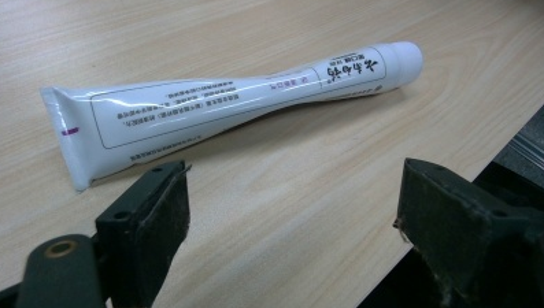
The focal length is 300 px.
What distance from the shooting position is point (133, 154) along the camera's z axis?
0.13m

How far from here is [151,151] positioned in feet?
0.45

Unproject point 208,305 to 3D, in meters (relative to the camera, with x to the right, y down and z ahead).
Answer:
(-0.024, 0.058, 0.112)

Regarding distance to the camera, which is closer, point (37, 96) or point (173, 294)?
point (173, 294)

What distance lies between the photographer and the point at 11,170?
131 millimetres

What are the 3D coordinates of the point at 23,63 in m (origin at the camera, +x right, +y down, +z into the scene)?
(-0.140, -0.051, 0.166)

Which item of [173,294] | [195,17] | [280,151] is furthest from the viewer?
[195,17]

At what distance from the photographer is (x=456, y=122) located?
19.0 centimetres

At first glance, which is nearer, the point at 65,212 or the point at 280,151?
the point at 65,212

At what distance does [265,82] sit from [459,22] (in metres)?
0.22

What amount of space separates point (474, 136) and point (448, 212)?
0.14m

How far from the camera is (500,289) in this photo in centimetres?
6.6

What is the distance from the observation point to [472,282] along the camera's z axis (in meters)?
0.07

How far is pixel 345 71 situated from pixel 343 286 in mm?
106

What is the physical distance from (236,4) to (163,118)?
0.14 metres

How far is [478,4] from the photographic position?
0.951 ft

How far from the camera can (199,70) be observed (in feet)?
0.60

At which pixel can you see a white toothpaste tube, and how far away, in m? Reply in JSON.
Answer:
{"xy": [228, 107], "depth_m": 0.142}
